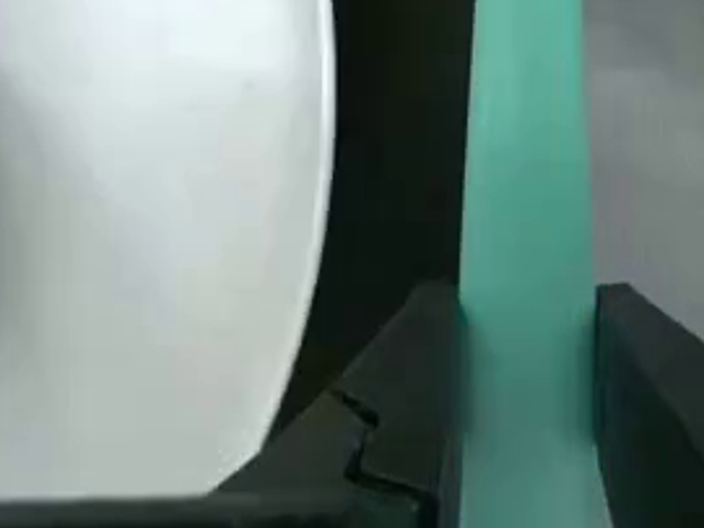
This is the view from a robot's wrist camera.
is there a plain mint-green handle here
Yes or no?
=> yes
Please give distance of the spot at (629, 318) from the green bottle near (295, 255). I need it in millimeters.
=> not in frame
